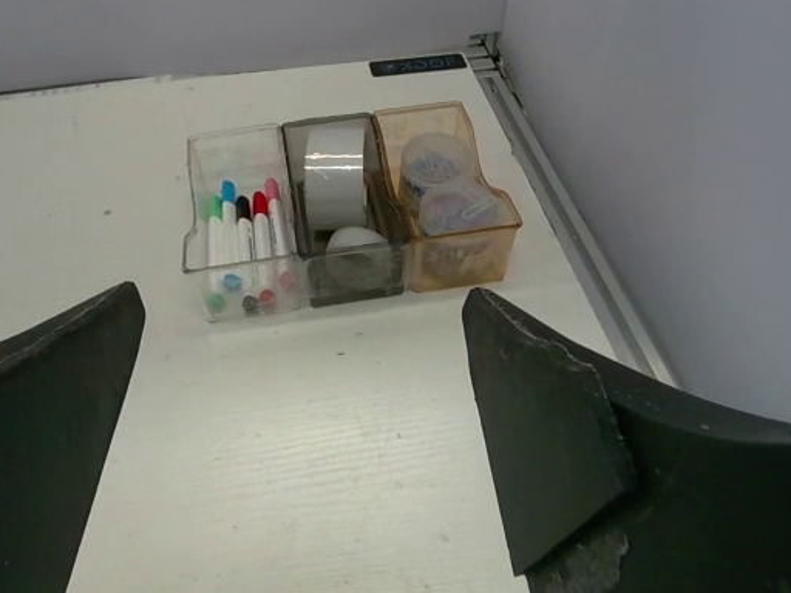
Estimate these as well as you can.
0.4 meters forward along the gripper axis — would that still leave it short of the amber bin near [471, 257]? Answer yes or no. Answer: No
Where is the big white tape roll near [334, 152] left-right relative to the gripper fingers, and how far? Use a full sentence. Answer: To be in line with the big white tape roll near [334, 152], the fingertips should slide 0.011 meters right.
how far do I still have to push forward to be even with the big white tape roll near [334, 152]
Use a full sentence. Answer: Along where the gripper points, the separation between its tips and the big white tape roll near [334, 152] is 0.261 meters.
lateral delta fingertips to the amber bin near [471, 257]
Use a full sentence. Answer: The horizontal offset in the image from the tool tip to the amber bin near [471, 257] is 0.112 meters right.
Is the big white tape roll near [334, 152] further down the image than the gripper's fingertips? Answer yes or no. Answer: No.
